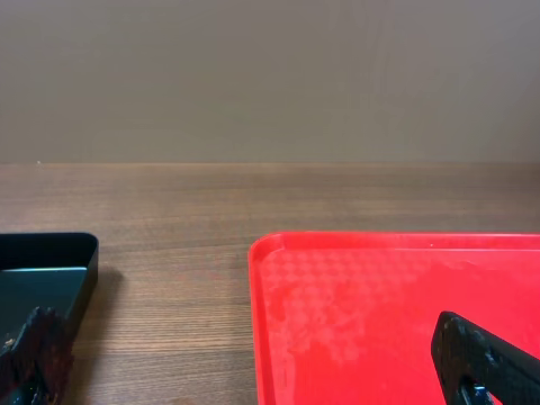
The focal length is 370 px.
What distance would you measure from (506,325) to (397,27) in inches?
16.83

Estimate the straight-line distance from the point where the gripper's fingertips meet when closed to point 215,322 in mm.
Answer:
235

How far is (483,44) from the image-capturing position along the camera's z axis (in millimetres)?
581

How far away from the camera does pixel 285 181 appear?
56.2 cm

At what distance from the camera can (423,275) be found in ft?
1.275

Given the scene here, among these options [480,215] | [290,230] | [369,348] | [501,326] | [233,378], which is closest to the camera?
[233,378]

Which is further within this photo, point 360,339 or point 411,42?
point 411,42

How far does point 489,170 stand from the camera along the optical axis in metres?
0.656

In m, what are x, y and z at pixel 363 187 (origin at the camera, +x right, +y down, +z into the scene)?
(0.143, -0.023, 0.565)

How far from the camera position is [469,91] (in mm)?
617

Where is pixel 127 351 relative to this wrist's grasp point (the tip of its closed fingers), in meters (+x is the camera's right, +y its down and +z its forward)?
(-0.107, 0.084, 0.187)

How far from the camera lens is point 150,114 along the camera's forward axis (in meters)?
0.556

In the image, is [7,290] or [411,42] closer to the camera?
[7,290]

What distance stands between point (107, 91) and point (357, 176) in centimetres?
40.7

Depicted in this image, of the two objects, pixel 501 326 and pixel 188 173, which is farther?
pixel 188 173

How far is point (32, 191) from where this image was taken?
0.484 m

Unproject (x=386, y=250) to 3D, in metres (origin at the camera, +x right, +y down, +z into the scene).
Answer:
(0.132, 0.055, 0.423)

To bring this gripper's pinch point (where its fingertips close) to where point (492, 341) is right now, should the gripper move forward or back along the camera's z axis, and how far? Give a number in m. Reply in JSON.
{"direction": "back", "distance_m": 0.018}

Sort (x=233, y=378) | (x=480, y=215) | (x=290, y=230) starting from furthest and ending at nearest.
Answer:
1. (x=480, y=215)
2. (x=290, y=230)
3. (x=233, y=378)

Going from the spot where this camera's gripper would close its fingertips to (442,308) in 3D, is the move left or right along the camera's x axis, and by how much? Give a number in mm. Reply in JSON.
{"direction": "right", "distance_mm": 167}

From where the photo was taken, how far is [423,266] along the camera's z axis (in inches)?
15.82

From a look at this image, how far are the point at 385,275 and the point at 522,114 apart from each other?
1.565ft

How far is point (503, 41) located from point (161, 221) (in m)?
0.586

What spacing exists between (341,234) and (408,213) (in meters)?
0.140

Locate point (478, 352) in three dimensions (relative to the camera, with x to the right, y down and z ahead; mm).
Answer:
(43, 31, 77)

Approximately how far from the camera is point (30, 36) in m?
0.481

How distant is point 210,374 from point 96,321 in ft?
0.373
